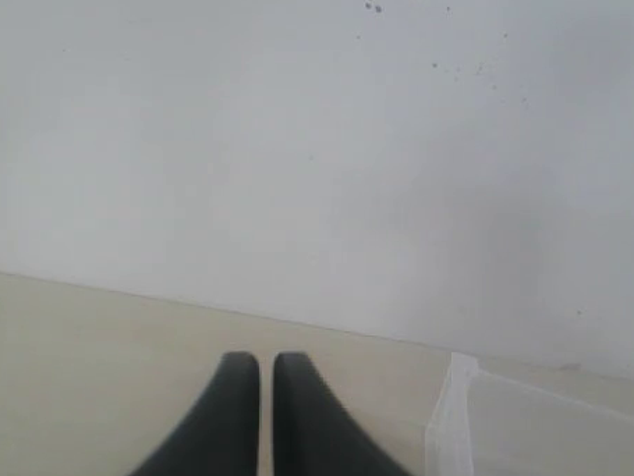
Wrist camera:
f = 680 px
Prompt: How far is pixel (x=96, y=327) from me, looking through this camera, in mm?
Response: 580 mm

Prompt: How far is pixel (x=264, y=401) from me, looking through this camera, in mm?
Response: 105 mm

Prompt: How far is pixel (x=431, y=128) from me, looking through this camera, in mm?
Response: 506 mm

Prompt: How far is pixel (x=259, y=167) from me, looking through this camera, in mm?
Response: 540 mm

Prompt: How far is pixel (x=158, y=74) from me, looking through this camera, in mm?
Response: 520 mm

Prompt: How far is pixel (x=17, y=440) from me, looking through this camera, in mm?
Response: 440 mm

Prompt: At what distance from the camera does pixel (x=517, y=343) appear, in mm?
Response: 572 mm

